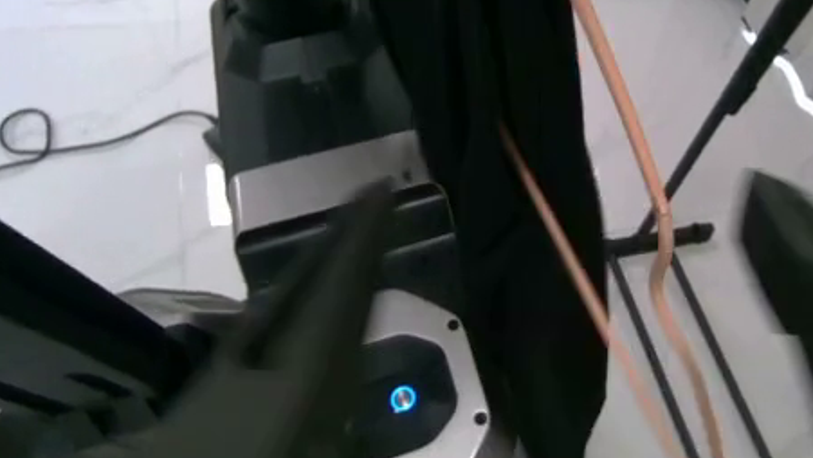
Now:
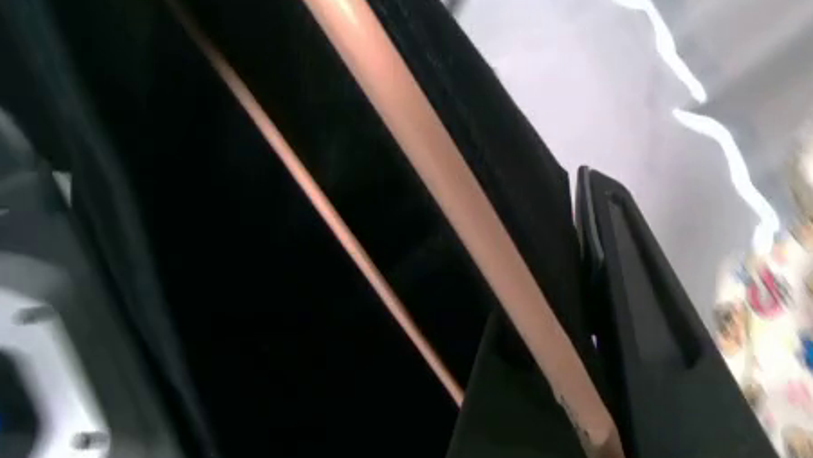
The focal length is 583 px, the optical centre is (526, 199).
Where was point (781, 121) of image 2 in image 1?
out of view
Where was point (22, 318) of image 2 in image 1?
[450, 326]
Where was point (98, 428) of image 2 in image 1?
[487, 412]
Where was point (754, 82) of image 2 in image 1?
out of view
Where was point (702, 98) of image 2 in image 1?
out of view
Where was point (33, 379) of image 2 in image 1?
[450, 368]
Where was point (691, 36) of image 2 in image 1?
out of view
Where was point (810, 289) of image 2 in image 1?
out of view
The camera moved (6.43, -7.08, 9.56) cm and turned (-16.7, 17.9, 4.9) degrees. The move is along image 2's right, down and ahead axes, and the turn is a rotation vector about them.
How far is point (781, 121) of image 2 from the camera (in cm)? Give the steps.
Same point in image 1: out of view, so can't triangulate
Depth by eye: about 142.1 cm
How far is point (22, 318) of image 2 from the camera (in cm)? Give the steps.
Same point in image 1: (450, 326)
Lens distortion: too large to triangulate
Depth by eye: about 25.5 cm
